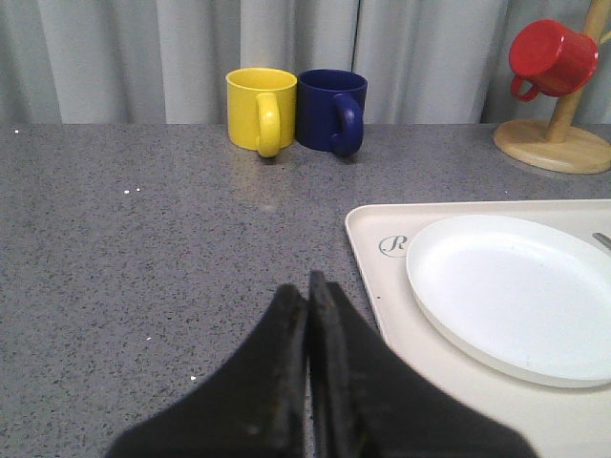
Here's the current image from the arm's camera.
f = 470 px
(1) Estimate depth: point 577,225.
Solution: 18.6 in
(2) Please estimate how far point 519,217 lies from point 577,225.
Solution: 2.1 in
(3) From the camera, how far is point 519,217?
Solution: 18.9 in
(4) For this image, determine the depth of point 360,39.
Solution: 24.3 in
